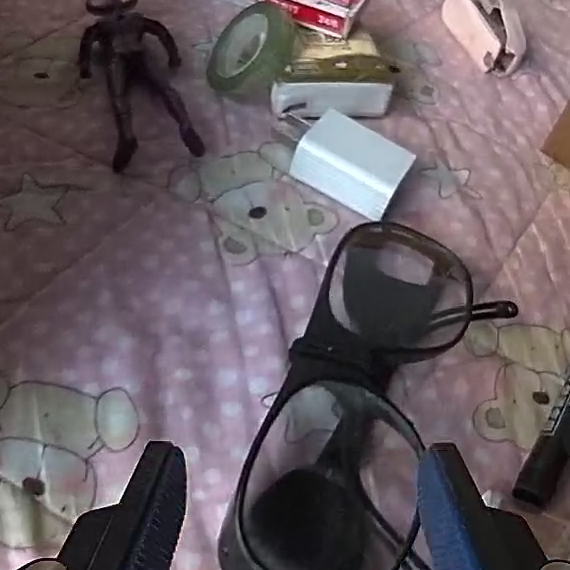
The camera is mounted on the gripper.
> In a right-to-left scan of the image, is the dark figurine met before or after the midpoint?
after
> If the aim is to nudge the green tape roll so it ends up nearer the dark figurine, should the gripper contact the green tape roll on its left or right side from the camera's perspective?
right
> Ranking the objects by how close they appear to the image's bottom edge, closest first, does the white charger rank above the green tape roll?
yes
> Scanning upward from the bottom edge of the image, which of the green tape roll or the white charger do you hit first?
the white charger
